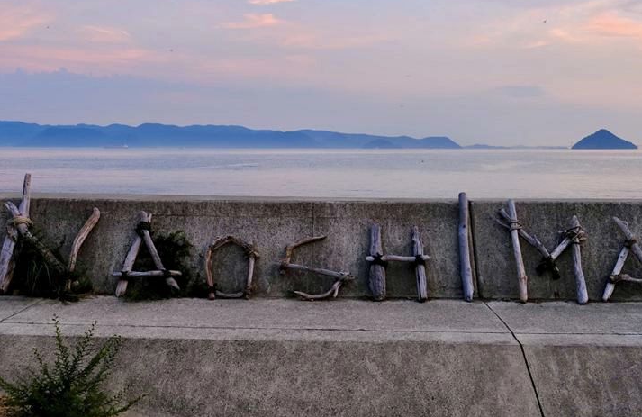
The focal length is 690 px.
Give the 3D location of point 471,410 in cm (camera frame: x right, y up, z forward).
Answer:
(131, -175, 613)

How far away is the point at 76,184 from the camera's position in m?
56.0

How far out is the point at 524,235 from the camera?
8.49 metres

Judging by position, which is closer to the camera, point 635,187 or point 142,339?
point 142,339

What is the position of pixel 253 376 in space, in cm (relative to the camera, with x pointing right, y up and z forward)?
(-62, -153, 633)

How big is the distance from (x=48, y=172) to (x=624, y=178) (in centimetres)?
6367

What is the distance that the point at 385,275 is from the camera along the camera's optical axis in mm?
8297

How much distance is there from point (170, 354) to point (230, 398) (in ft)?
2.41

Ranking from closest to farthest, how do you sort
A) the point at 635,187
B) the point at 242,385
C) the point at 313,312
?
the point at 242,385, the point at 313,312, the point at 635,187

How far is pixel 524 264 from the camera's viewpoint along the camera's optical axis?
8.47 metres

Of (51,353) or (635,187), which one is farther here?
(635,187)

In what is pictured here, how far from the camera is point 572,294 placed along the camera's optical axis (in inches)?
329

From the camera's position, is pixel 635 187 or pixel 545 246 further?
pixel 635 187

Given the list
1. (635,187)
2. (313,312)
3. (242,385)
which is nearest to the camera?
(242,385)

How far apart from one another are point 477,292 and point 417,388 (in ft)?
7.81

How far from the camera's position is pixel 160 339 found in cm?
660

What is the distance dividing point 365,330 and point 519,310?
2.02 metres

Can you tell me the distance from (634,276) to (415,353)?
3.62m

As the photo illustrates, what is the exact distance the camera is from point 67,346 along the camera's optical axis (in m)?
6.56

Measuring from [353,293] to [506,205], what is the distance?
2249 millimetres

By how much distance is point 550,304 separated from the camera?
8.12 meters

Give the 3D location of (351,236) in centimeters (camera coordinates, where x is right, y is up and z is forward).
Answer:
(38, -34, 858)

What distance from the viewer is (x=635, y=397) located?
20.7ft
